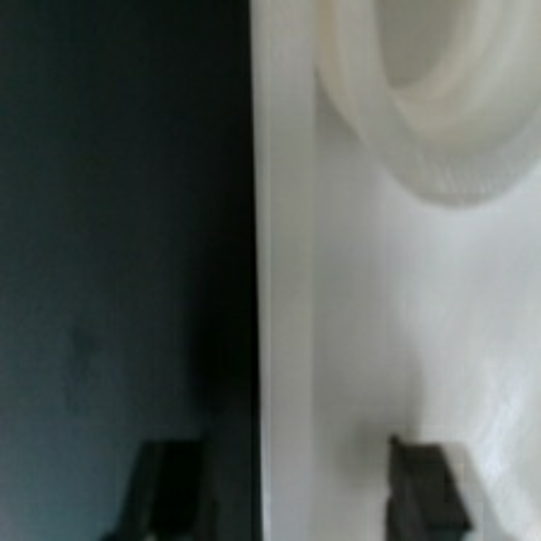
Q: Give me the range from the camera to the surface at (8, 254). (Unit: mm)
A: The camera is 79 millimetres from the surface at (8, 254).
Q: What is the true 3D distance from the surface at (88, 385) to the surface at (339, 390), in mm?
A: 57 millimetres or so.
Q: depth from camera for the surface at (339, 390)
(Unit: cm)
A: It's about 9.0 centimetres away.
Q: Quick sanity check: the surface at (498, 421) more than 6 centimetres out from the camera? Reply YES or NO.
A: YES
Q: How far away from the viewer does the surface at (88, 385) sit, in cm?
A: 8.6 centimetres, roughly.
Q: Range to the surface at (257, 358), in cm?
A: Estimated at 8.7 centimetres.
